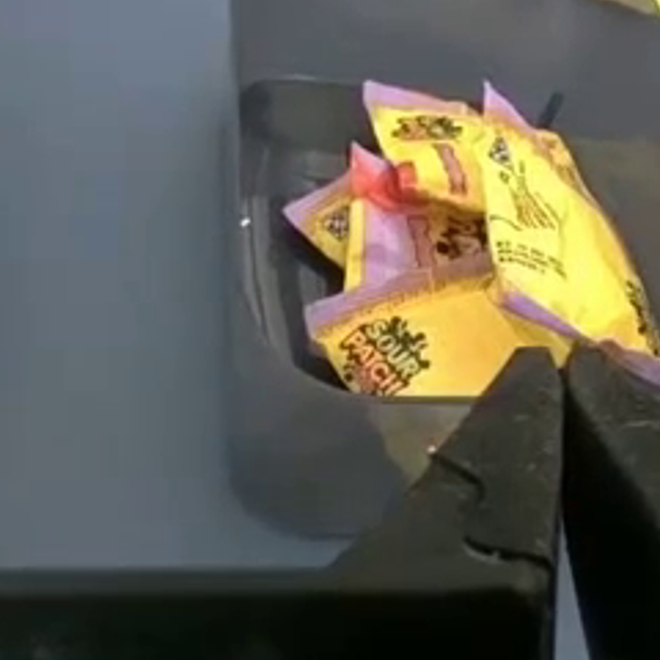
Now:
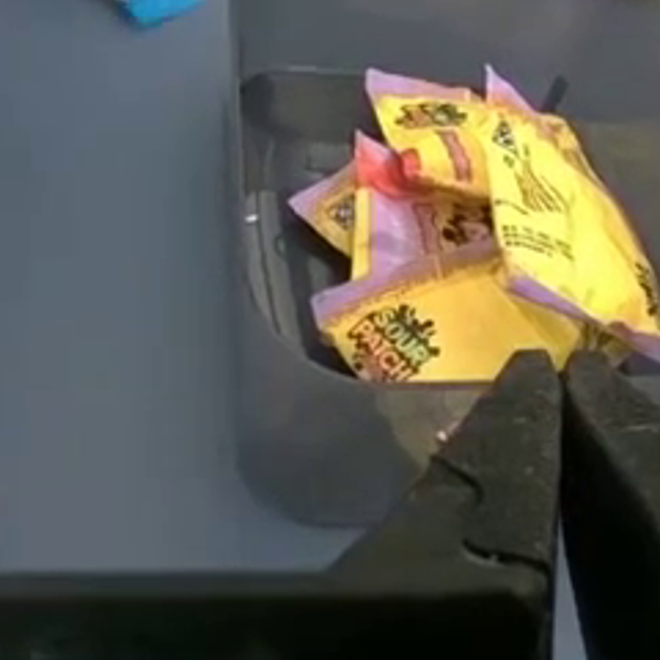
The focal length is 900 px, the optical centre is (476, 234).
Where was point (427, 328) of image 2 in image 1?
[419, 341]
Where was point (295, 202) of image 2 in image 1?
[289, 211]
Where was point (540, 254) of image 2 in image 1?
[533, 270]
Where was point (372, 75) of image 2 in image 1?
[370, 87]
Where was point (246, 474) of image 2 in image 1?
[234, 482]
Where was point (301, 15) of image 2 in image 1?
[300, 24]
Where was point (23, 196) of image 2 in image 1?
[18, 198]
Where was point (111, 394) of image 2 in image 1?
[101, 399]
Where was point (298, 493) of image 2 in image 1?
[286, 503]
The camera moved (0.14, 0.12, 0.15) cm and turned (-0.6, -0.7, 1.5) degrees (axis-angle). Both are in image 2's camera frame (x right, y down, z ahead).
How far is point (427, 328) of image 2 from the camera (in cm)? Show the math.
Match in image 1: (419, 341)
Lens distortion: small
Without the rotation = (419, 341) rotated by (0.6, 0.7, -1.5) degrees = (433, 333)
Disparity in x = 433 - 427 = 6 px, too small to triangulate
Estimated depth ≈ 24.2 cm
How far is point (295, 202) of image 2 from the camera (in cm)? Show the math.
Match in image 1: (289, 211)
Lens distortion: small
Without the rotation = (289, 211) rotated by (0.6, 0.7, -1.5) degrees = (300, 206)
Disparity in x = 300 - 295 = 5 px, too small to triangulate
Estimated depth ≈ 28.0 cm
